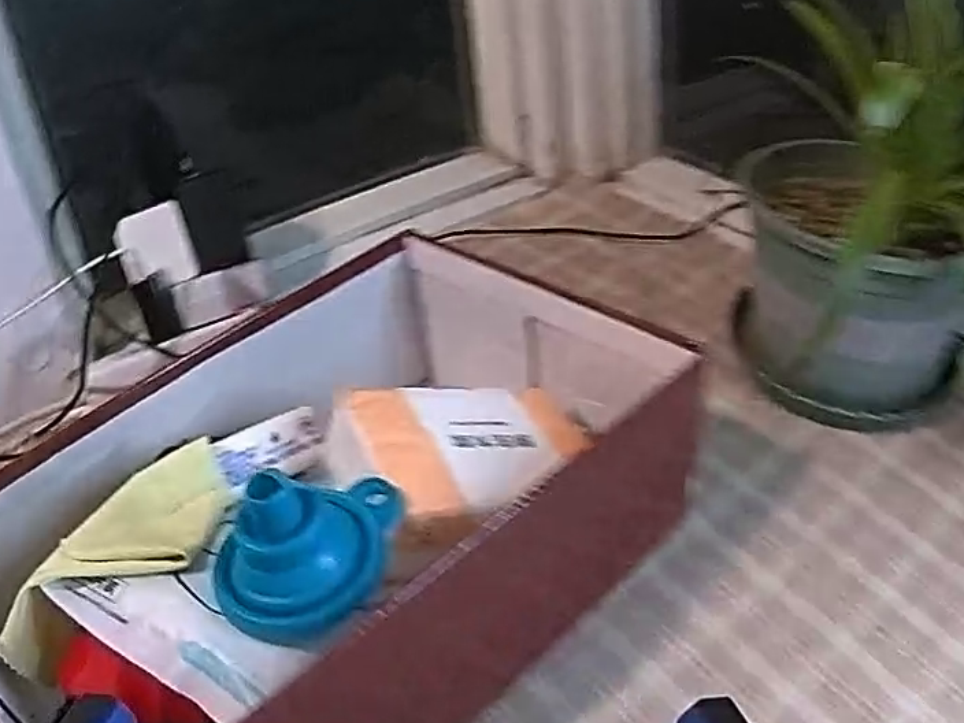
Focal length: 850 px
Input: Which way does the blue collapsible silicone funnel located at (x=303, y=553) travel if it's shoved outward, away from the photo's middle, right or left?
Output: left
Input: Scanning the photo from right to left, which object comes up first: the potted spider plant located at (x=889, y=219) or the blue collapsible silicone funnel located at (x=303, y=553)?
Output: the potted spider plant
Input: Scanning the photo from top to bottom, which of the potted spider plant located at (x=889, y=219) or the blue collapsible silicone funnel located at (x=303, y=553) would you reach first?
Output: the potted spider plant
